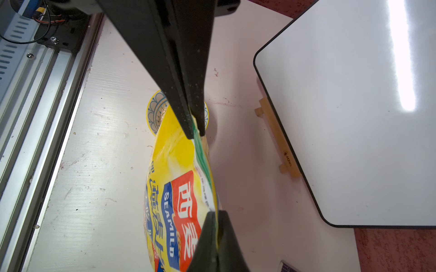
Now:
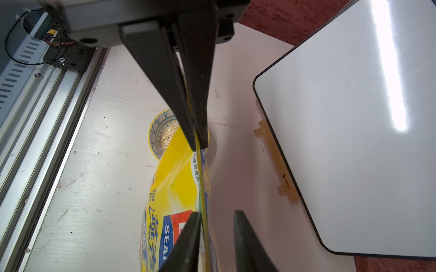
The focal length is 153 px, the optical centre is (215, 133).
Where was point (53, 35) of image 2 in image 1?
[42, 13]
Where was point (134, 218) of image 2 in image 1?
[137, 196]
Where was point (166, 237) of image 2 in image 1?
[166, 203]
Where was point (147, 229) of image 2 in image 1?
[148, 200]
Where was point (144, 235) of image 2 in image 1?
[147, 207]
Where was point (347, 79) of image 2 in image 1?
[353, 47]
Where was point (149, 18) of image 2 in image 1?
moved
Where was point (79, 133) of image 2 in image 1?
[77, 114]
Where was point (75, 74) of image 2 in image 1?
[69, 54]
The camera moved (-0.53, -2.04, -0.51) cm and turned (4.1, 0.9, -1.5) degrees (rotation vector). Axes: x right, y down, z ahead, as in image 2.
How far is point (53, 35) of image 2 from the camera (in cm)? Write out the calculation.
In image 1: (42, 13)
Lens distortion: small, but non-square pixels can throw off triangulation
Depth by eye ≈ 32.3 cm
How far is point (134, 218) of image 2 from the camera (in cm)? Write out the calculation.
In image 1: (137, 196)
Lens distortion: small, but non-square pixels can throw off triangulation
Depth by eye ≈ 29.1 cm
